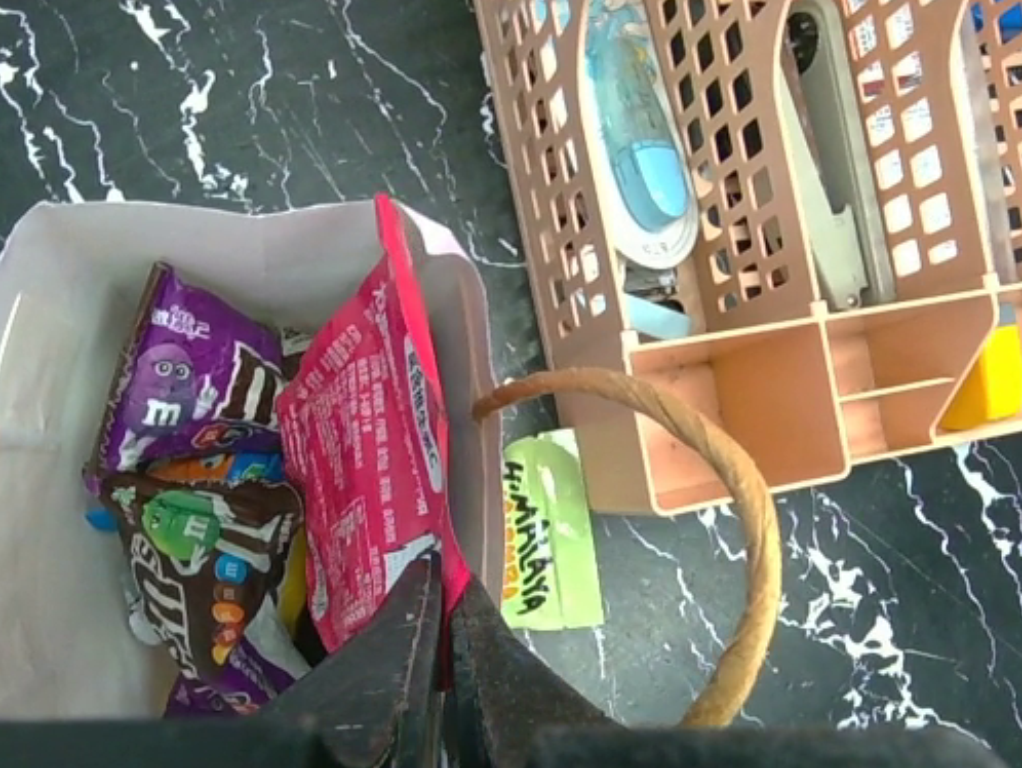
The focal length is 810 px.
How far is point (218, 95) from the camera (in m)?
0.358
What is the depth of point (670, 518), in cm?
39.0
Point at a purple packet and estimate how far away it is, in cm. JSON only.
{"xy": [198, 376], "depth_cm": 21.2}
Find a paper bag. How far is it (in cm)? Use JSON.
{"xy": [29, 641], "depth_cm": 18.3}
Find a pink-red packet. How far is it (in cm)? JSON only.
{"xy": [362, 417], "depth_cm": 16.2}
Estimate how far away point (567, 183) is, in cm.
32.1
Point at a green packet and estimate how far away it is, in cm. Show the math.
Position in the image: (548, 586)
Opposite edges: (530, 438), (554, 628)
Span in pixels = √((554 - 530)² + (628 - 438)²) = 192 px
Real span ≈ 8.6 cm
Depth = focal length · real span / span in pixels = 810 · 8.6 / 192 = 36.3 cm
